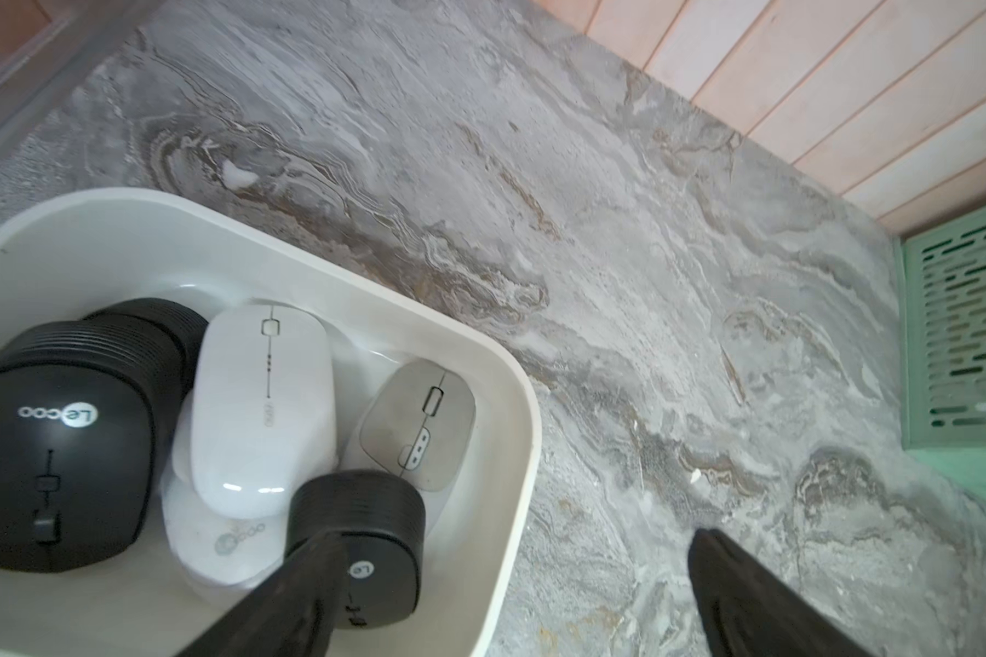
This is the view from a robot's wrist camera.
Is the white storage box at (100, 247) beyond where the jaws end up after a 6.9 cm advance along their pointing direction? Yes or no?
yes
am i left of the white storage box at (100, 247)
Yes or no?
no
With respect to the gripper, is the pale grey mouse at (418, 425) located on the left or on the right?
left
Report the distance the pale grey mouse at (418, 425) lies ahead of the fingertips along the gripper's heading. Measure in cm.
10.3
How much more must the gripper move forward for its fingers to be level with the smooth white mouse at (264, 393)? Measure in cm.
8.5
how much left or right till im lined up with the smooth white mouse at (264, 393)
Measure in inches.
left by 4.8
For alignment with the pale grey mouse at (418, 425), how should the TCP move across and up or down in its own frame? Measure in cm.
left by 5.6, down by 4.9
